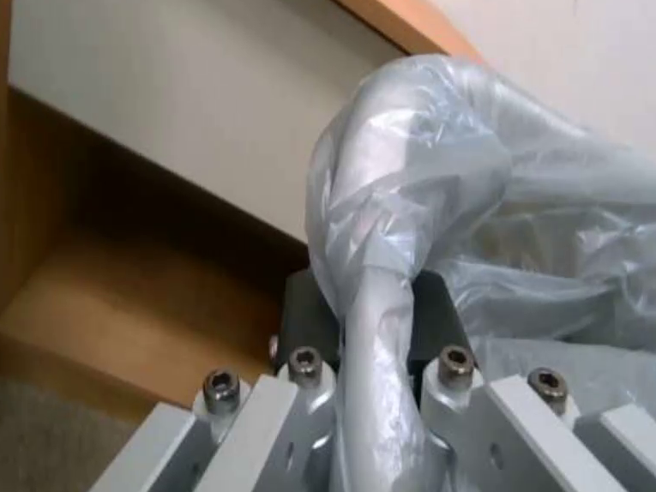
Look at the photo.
Estimate the camera's range to the surface at <279, 193>. Measure in meters.
Answer: 0.347 m.
Report the point-to-point distance between the surface at <45, 128> and the surface at <279, 193>. Measure in meters.
Answer: 0.233 m.
What distance is the surface at <39, 425> from the camera at in meters?
Answer: 0.437 m.
What depth does the camera see the surface at <524, 189> at in meters?
Answer: 0.138 m.
